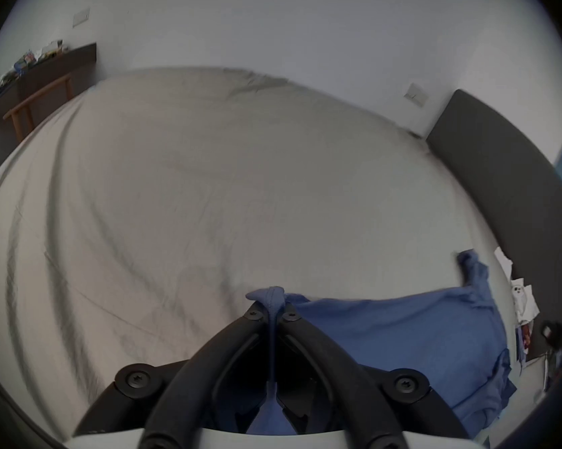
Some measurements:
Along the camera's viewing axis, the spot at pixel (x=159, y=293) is 16 cm out.
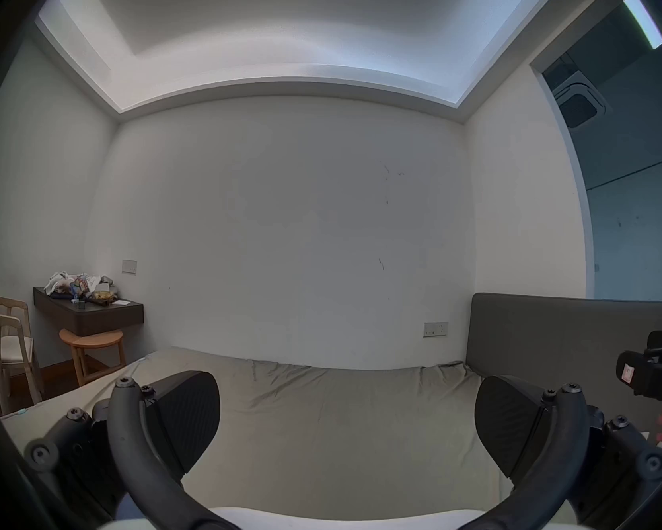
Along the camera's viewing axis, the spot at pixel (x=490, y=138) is 112 cm out.
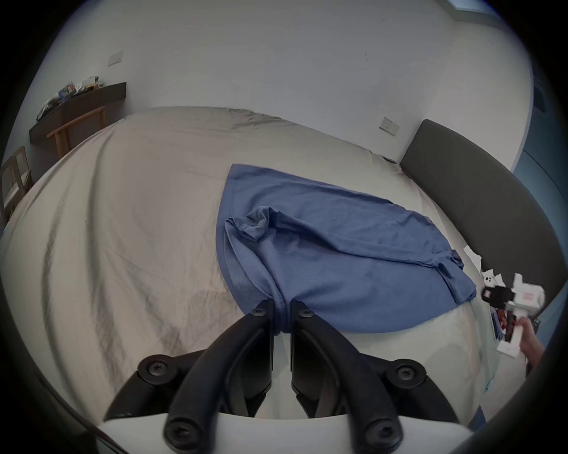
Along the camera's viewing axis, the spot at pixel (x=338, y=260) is 23 cm out.
